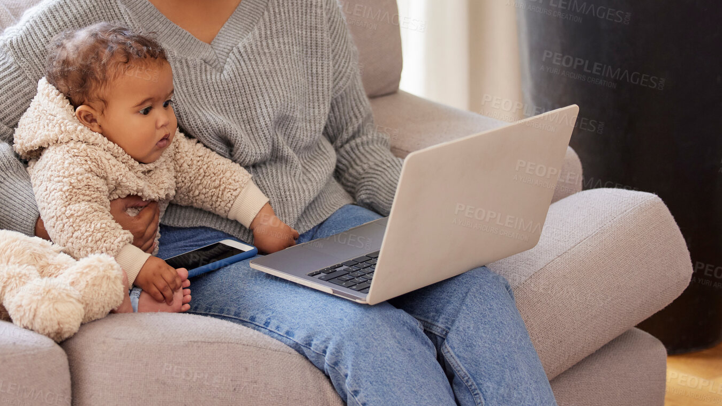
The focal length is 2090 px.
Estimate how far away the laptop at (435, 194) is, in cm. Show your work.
Edge pixels: (251, 267), (565, 153)
Physical span parallel to the image plane ≈ 36.4 cm
Span in pixels = √((565 − 251)² + (267 − 153)²) = 334 px
Depth = focal length × physical span ÷ span in pixels = 2090 × 36.4 ÷ 334 = 227.8 cm
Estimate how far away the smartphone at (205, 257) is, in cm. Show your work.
Edge pixels: (165, 260), (257, 249)
Physical span parallel to the image plane ≈ 10.7 cm
Span in pixels = √((257 − 165)² + (260 − 249)²) = 93 px
Depth = focal length × physical span ÷ span in pixels = 2090 × 10.7 ÷ 93 = 240.5 cm
